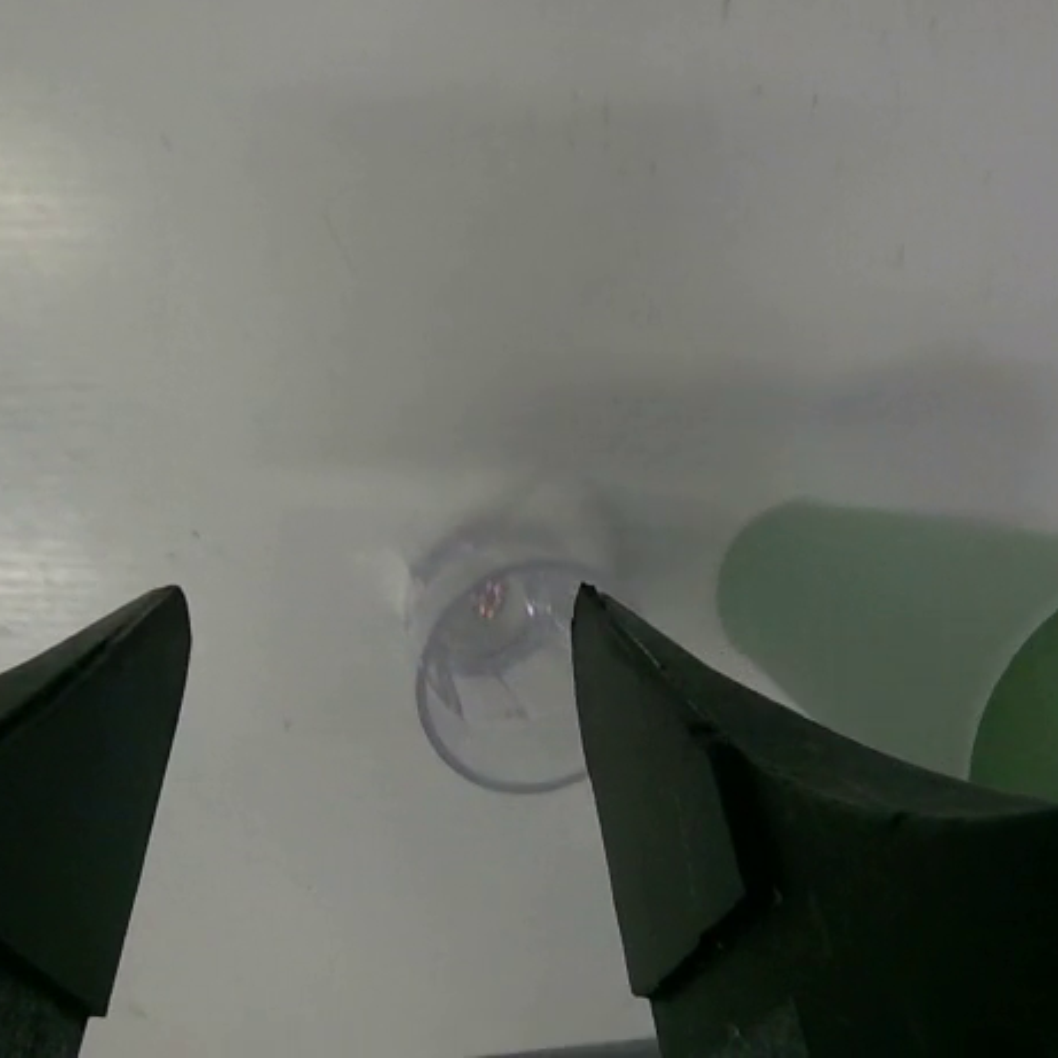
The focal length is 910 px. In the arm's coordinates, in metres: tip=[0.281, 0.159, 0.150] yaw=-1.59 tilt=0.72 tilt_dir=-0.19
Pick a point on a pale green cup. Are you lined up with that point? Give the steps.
Pale green cup: pixel (896, 623)
Going straight down, the gripper lands at: (329, 486)
Gap right in the image ~ 0.138 m
Gap up in the image ~ -0.024 m
Image right, in the arm's axes = (cos(yaw), sin(yaw)) = (cos(-1.59), sin(-1.59)) = (-0.019, -1.000)
Image up, in the arm's axes = (-sin(yaw), cos(yaw)) = (1.000, -0.019)
Move = gap right * image right + gap up * image up = 0.138 * (-0.019, -1.000) + (-0.024) * (1.000, -0.019) = (-0.027, -0.138) m
New position = tip + move = (0.281, 0.159) + (-0.027, -0.138) = (0.254, 0.021) m
Distance to move = sqrt((-0.027)**2 + (-0.138)**2) = 0.141 m
Lined up (within 0.02 m)? 0.141 >= 0.02, so no
